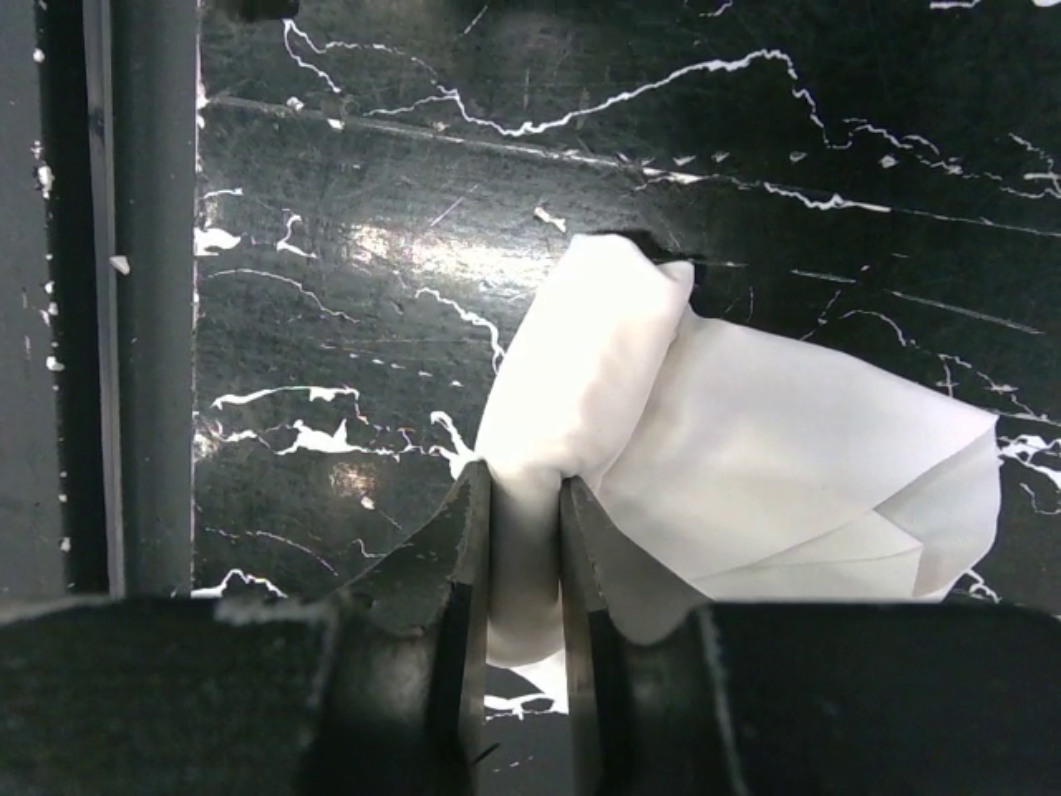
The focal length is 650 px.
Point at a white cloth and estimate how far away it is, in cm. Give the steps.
Position in the image: (780, 468)
Edges: (480, 454), (993, 425)
Apparent size = sqrt((993 - 480)^2 + (454 - 425)^2) = 514 px
Real size ≈ 10.8 cm
Depth = focal length * real size / apparent size = 650 * 10.8 / 514 = 13.7 cm
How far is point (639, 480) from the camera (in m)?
0.151
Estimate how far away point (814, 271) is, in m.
0.134
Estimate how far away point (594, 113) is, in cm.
13.6
